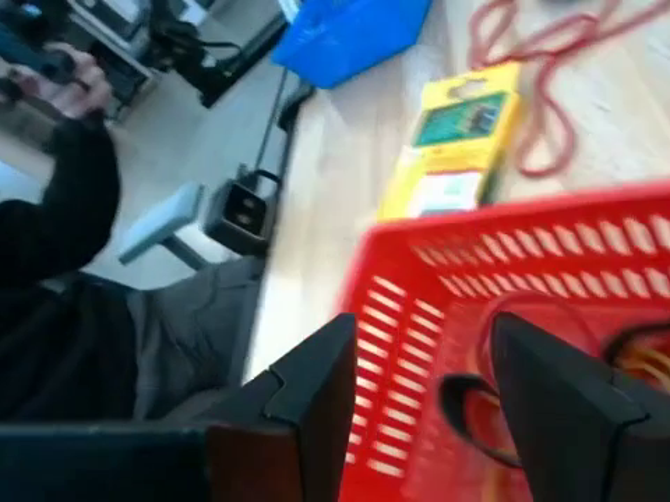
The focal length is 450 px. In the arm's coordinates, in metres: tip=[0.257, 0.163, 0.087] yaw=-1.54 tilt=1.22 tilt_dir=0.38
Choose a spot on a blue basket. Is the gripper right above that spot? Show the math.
Blue basket: pixel (346, 34)
Going straight down, the gripper lands at: (572, 421)
Gap right in the image ≈ -0.079 m
Gap up in the image ≈ 0.339 m
Image right, in the arm's axes = (cos(yaw), sin(yaw)) = (cos(-1.54), sin(-1.54)) = (0.031, -1.000)
Image up, in the arm's axes = (-sin(yaw), cos(yaw)) = (1.000, 0.031)
Move = gap right × image right + gap up × image up = -0.079 × (0.031, -1.000) + 0.339 × (1.000, 0.031) = (0.337, 0.090) m
Goal = tip + move = (0.257, 0.163) + (0.337, 0.090) = (0.594, 0.253) m
Length of the move = √(0.337² + 0.090²) = 0.349 m
Lined up (within 0.02 m)? 0.349 ≥ 0.02, so no
